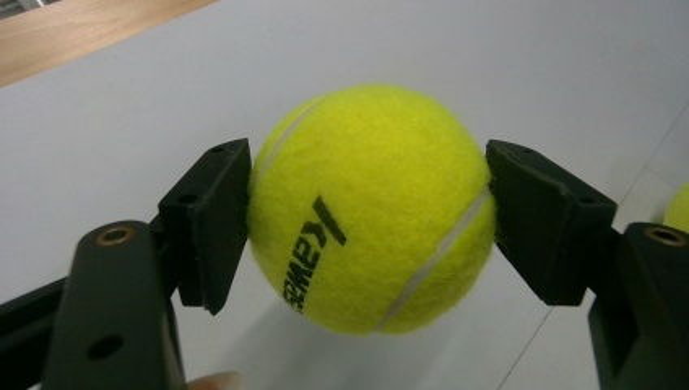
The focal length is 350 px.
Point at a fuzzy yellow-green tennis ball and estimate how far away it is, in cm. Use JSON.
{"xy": [371, 207], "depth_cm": 6.1}
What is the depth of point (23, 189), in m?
0.177
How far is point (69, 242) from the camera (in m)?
0.166
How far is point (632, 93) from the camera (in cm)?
26.6
